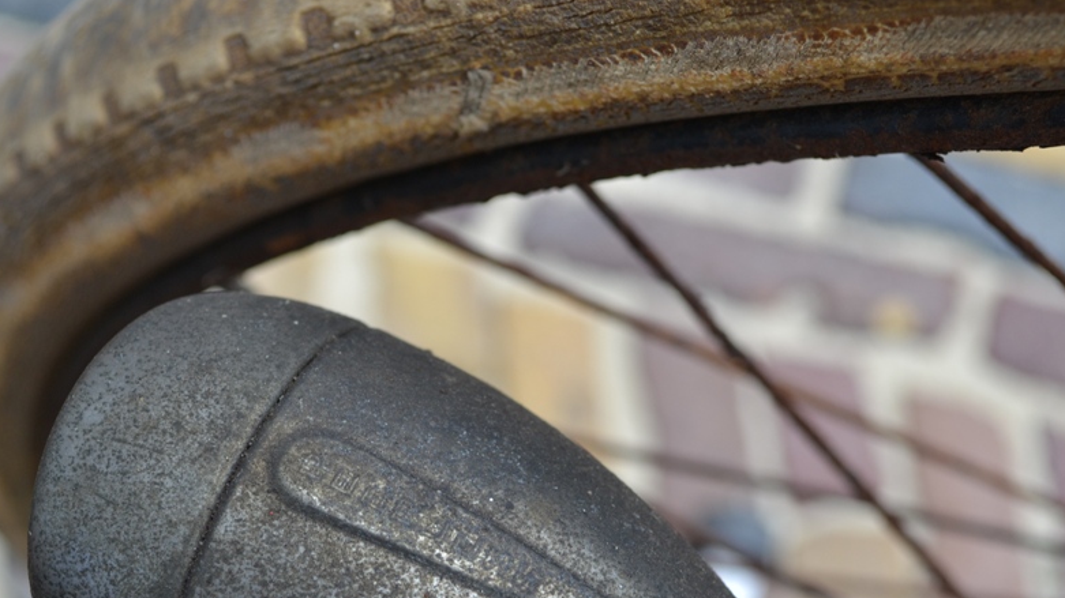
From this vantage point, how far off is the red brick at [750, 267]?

The camera is 1.08 m from the red brick at [750, 267].

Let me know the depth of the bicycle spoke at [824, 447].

Maybe 0.53 m.

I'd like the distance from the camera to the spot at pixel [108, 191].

Its depth is about 0.48 m.

